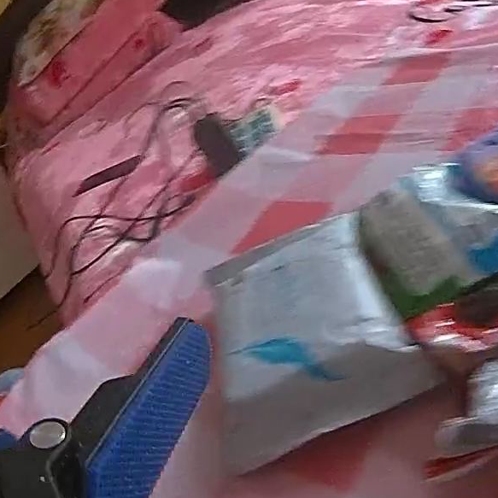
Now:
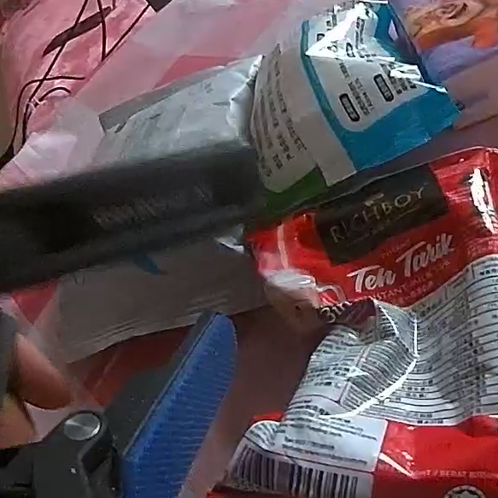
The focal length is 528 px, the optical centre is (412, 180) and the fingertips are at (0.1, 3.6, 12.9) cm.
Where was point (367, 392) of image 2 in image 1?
out of view
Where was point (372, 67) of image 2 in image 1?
[477, 207]
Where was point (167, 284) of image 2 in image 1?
[343, 386]
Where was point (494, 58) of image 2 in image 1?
out of view
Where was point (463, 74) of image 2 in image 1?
out of view
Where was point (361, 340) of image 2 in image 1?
out of view
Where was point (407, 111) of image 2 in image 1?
out of view
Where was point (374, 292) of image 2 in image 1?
out of view
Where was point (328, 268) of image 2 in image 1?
[473, 331]
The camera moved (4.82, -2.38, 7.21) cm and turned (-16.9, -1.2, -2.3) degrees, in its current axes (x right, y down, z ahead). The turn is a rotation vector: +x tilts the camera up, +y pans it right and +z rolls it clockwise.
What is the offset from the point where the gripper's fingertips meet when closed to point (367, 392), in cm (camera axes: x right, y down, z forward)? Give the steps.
In image 1: out of view, so can't triangulate
Depth: about 10.1 cm
Right of the camera: about -0.9 cm
Down from the camera: about 4.3 cm
From the fingertips = (right, down, depth) - fingertips = (-0.9, 4.3, 10.1) - (0.1, 3.6, 12.9) = (-1.0, 0.7, -2.8) cm
Between the fingers? maybe
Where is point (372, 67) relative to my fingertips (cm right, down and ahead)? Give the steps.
In image 1: (477, 207)
Lens distortion: small
Corrected for the turn = (477, 207) rotated by (16.9, 1.2, 2.3) degrees = (492, 51)
Shift in x = 492 - 372 = 120 px
Pixels from centre = 492 - 412 = 80 px
Depth = (focal length * move right - pixels from centre * move ahead) / shift = (528 * 4.82 - 80 * 7.21) / 120 = (2544.96 - 576.8) / 120 = 1968.16 / 120 = 16.4 cm
Right of the camera = (x - centre x) * depth / focal length = (372 - 412) * 16.4 / 528 = -1.2 cm
Down from the camera = (y - centre y) * depth / focal length = (67 - 180) * 16.4 / 528 = -3.5 cm
From the fingertips = (right, down, depth) - fingertips = (-1.2, -3.5, 16.4) - (0.1, 3.6, 12.9) = (-1.3, -7.1, 3.5) cm
Between the fingers? no
